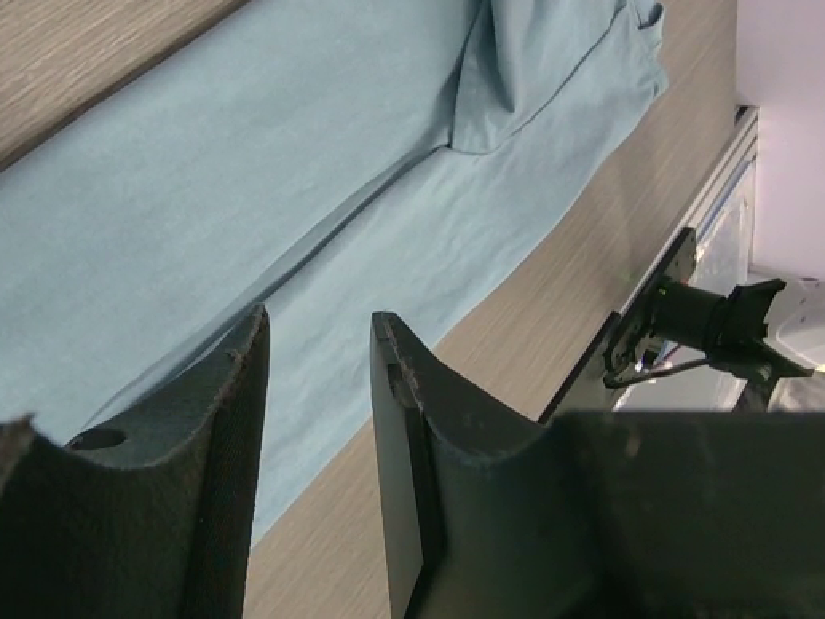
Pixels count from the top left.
Prompt: 70 mm forward along the gripper axis — would that still leave it short of the blue cloth located at 372,141?
Response: yes

Prompt: How far is the blue cloth located at 372,141 laterally from where the fingertips are in mm? Roughly is fine.
Response: right 23

